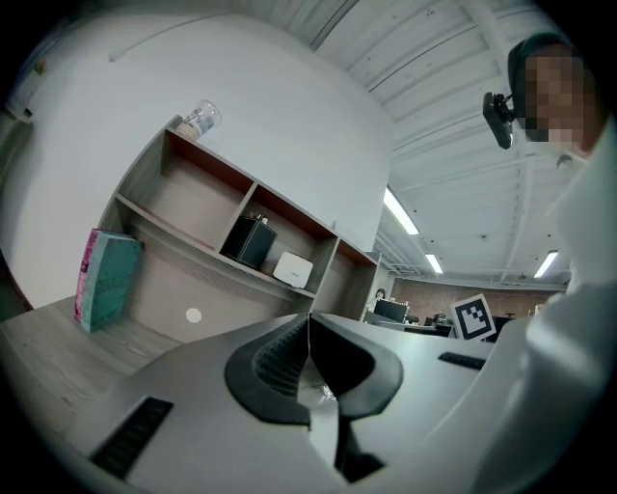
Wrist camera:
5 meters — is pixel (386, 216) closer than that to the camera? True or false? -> true
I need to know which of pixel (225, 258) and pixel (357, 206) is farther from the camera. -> pixel (357, 206)
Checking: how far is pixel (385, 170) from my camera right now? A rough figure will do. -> 0.9 meters
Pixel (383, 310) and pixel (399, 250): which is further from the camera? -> pixel (399, 250)
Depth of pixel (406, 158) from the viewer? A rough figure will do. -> 1.5 meters
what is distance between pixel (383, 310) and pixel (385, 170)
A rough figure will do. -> 2.3 meters
